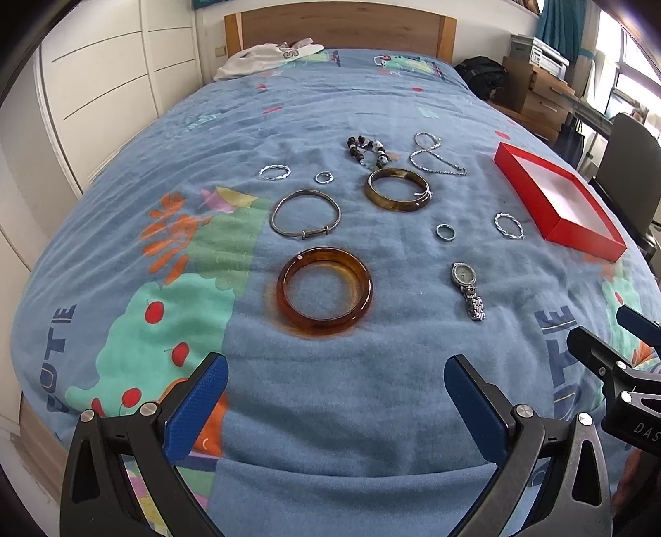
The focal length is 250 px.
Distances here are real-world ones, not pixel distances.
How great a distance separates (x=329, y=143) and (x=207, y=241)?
222mm

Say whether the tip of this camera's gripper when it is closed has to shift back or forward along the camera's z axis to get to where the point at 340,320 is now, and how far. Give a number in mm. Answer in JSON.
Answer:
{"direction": "forward", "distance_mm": 49}

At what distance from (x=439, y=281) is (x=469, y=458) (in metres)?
0.14

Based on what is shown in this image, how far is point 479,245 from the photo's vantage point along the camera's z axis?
0.22 meters

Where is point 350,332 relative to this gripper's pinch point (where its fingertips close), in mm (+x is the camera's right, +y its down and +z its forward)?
(11, 1, 48)

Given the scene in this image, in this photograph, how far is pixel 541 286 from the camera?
7.69 inches

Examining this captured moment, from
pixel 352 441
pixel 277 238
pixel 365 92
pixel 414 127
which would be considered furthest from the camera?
pixel 365 92

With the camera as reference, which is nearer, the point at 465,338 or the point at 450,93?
the point at 465,338

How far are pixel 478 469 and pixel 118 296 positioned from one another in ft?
1.15

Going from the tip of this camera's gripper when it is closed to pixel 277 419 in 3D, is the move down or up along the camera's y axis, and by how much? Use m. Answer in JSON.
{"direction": "down", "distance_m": 0.053}

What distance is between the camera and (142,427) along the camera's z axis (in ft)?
0.16

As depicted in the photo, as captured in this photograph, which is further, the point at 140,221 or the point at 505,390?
the point at 140,221

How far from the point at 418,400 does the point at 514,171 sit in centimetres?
34.4

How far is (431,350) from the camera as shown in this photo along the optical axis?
16.6 cm

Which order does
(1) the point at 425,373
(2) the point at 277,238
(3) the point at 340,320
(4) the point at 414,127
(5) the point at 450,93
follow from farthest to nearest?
(5) the point at 450,93 > (4) the point at 414,127 > (2) the point at 277,238 > (3) the point at 340,320 > (1) the point at 425,373

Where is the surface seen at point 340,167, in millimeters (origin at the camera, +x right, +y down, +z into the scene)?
(6, -142, 293)

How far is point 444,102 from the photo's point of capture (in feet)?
1.88

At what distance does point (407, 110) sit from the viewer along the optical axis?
1.539 ft

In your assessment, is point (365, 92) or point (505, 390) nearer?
point (505, 390)

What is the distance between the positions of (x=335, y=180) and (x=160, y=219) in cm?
21.9

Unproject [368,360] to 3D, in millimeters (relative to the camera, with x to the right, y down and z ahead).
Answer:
(22, 53, 164)

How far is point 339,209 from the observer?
0.25 metres

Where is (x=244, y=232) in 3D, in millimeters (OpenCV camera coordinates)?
(-88, -48, 233)

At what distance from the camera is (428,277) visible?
207 mm

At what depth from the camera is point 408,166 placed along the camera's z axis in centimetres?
29.8

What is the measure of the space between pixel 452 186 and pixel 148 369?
0.37m

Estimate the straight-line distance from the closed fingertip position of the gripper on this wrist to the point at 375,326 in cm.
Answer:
5.9
